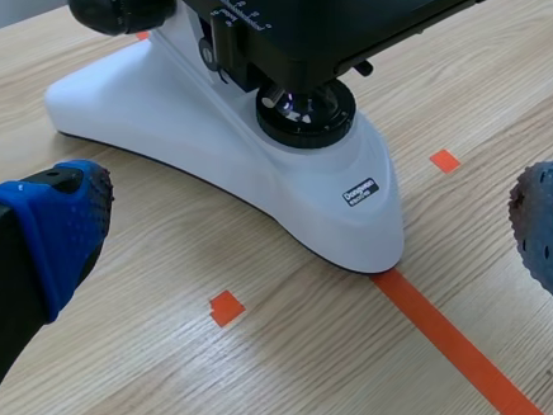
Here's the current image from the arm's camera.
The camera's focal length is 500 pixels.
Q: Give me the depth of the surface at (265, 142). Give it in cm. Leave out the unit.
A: 31.5
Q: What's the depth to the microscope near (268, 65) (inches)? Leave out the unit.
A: 8.4
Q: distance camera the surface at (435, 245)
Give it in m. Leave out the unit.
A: 0.362
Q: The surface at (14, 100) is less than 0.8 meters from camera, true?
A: Yep.
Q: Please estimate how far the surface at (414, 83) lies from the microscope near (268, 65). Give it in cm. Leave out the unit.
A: 29.3
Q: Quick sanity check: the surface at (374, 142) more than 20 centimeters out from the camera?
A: Yep.
